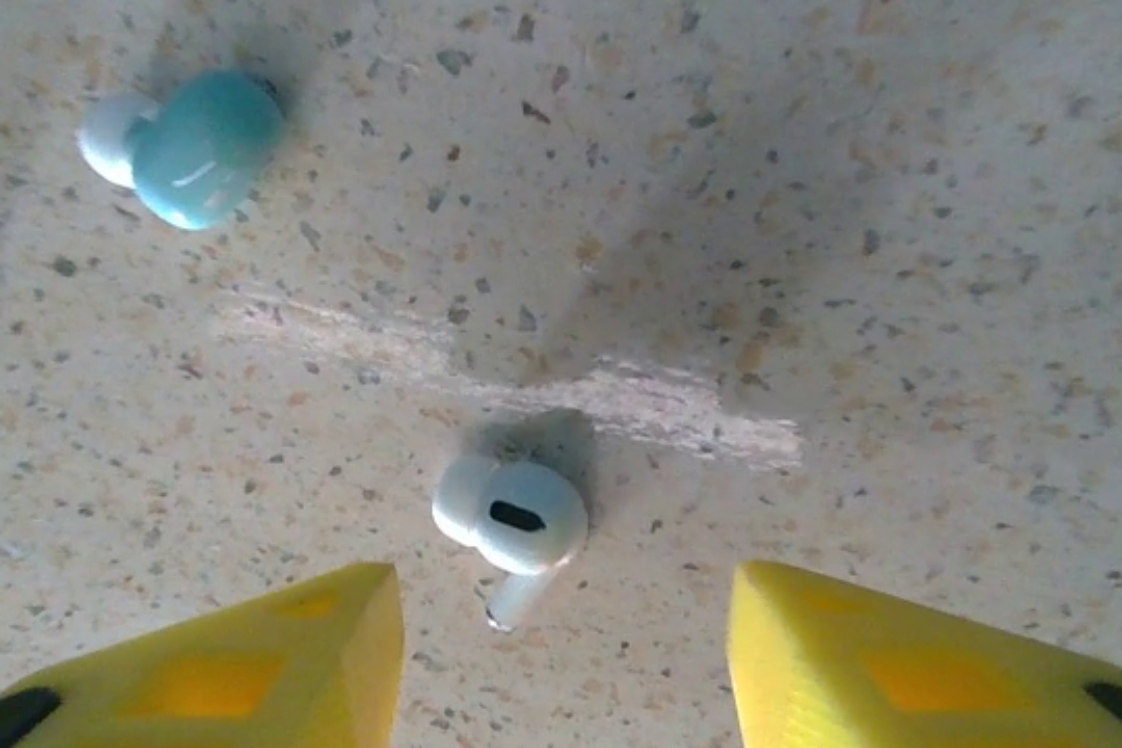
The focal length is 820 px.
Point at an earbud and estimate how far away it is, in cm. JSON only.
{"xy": [514, 512], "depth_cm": 12.0}
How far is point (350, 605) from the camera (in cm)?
7.8
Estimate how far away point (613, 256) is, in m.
0.108
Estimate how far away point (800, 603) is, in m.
0.077
